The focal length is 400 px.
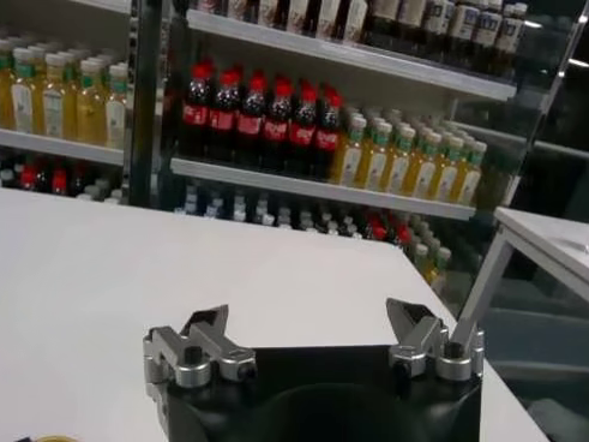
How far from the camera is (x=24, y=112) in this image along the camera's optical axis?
977 millimetres

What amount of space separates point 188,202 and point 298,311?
2.755 feet

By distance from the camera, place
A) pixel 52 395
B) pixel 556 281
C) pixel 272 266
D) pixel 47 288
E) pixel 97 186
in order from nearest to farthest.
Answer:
pixel 52 395, pixel 47 288, pixel 272 266, pixel 97 186, pixel 556 281

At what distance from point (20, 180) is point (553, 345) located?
2199mm

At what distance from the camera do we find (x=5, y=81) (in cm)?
96.9

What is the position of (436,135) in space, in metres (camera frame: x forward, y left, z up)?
(1.111, -0.398, 0.241)

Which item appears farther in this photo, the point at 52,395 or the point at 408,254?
the point at 408,254

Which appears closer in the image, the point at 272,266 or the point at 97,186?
the point at 272,266

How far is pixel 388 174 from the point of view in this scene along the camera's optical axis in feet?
3.701

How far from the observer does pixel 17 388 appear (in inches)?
10.88

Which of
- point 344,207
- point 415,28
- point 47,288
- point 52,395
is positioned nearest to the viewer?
point 52,395

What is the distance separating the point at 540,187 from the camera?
2003 mm

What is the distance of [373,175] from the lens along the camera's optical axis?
1123 mm

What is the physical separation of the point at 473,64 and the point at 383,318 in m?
0.905

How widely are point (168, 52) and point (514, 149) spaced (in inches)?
35.60

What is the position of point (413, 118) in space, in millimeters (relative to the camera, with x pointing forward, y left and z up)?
(1278, -383, 330)

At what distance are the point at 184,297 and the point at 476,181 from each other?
1009 millimetres

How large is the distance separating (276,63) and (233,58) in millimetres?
135

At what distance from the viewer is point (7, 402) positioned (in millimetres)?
265

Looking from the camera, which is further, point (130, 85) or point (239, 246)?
point (130, 85)

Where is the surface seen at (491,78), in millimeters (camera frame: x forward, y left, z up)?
(1070, -535, 386)

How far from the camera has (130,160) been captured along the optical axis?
942 mm

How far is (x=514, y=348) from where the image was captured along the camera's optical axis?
5.846 feet
